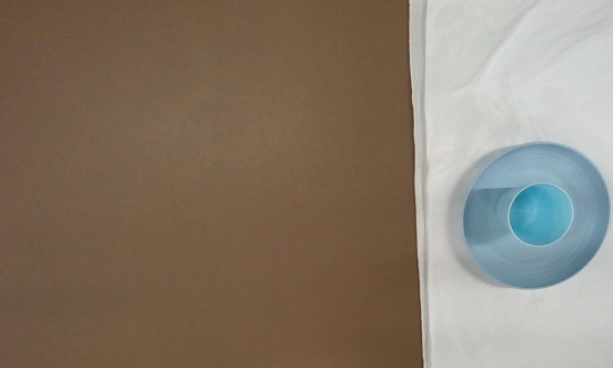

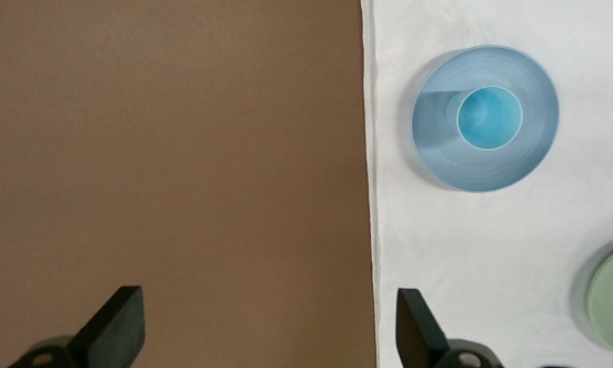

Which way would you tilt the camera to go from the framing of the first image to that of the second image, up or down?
Down.
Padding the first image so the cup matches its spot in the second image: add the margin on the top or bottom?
Bottom.
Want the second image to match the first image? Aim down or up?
Up.
